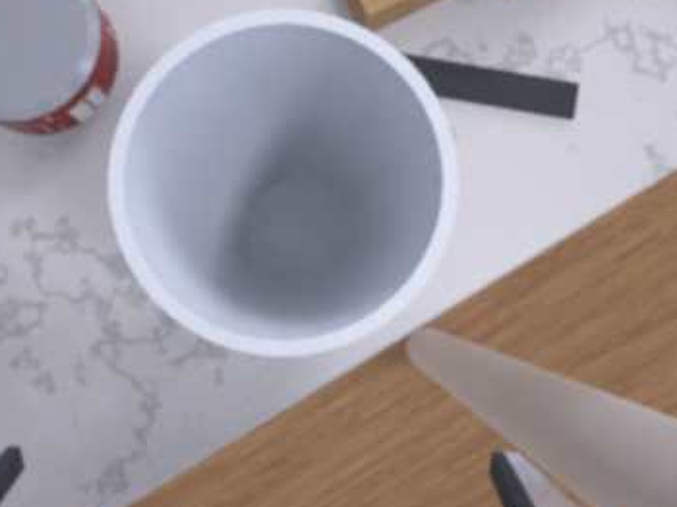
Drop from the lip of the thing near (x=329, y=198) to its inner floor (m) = 0.144
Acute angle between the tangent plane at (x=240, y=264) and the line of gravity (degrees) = 12
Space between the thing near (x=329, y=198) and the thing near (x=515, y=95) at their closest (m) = 0.054
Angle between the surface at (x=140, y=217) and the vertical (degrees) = 0
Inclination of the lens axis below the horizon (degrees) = 86
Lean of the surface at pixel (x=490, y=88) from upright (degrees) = 90
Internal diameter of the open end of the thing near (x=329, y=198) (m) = 0.086
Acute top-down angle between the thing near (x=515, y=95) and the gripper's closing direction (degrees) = 9
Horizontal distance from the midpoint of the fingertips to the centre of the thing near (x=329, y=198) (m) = 0.062
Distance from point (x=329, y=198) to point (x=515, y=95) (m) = 0.115
